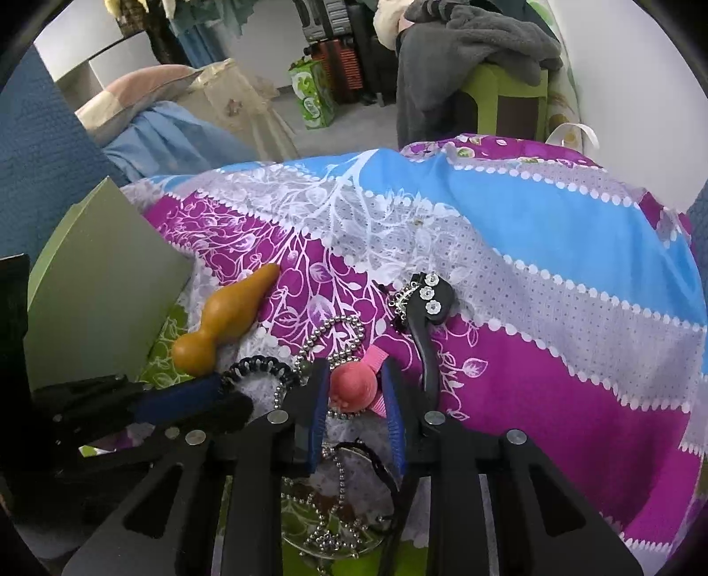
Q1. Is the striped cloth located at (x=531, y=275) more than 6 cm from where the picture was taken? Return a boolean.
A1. true

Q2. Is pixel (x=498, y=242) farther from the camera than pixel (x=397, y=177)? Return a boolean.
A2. false

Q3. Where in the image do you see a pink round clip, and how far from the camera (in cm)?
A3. (x=354, y=385), 12 cm

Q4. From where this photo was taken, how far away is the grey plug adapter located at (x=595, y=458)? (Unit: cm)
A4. not in view

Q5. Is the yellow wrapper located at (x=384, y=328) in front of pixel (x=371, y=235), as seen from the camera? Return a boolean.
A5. not in the image

